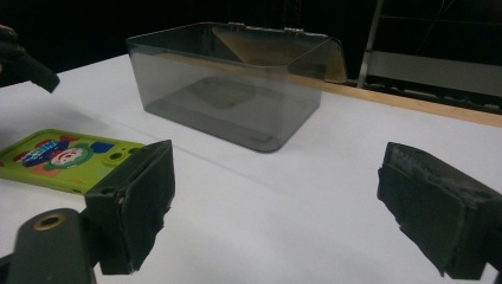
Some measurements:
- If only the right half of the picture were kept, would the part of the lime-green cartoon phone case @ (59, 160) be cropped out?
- Yes.
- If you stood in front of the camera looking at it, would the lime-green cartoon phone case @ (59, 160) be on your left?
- No.
